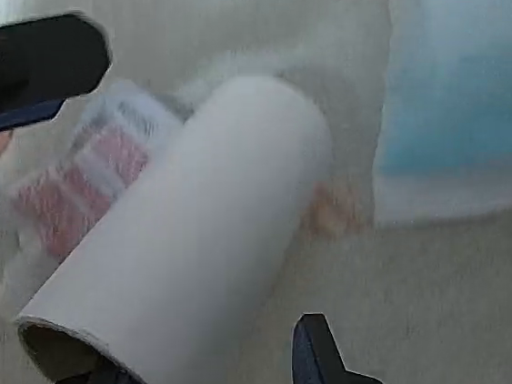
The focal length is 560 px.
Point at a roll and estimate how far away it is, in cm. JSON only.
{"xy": [167, 282], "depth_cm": 11.4}
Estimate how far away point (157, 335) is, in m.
0.11
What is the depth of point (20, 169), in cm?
22.3
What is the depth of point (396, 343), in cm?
15.6
